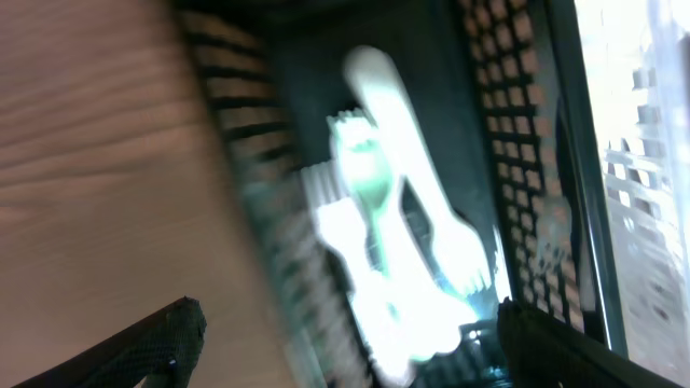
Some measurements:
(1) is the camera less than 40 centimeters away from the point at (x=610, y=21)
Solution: yes
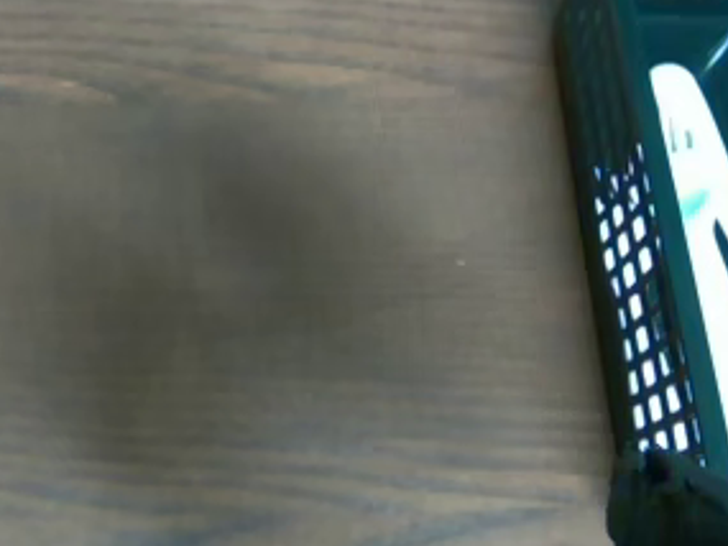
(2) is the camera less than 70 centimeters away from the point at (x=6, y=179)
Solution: yes
